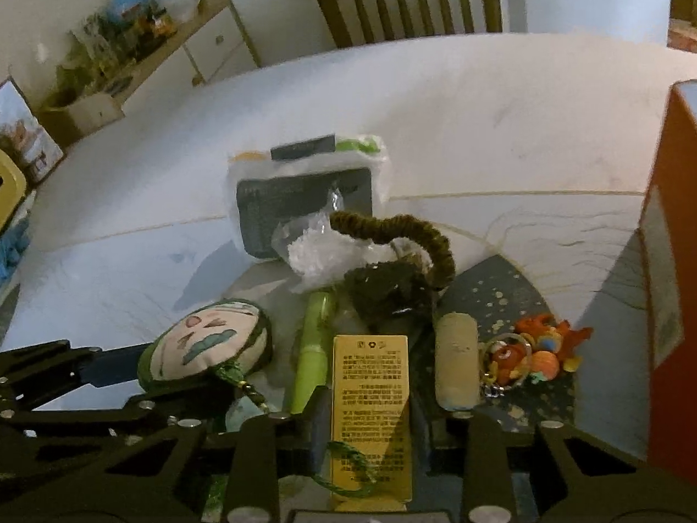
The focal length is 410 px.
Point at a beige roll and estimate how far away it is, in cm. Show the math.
Location: (457, 361)
Edge pixels: (435, 361), (480, 361)
Span in the image = 480 - 435 = 45 px
Real span ≈ 2.2 cm
Distance from the camera = focal length × real span / span in the image = 410 × 2.2 / 45 = 20.0 cm
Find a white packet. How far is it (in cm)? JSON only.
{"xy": [308, 189], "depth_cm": 25.1}
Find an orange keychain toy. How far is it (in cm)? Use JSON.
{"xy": [532, 352], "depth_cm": 19.7}
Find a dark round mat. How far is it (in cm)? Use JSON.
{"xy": [505, 283], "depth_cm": 24.3}
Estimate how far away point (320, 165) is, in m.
0.248
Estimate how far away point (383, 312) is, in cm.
22.3
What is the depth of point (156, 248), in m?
0.333
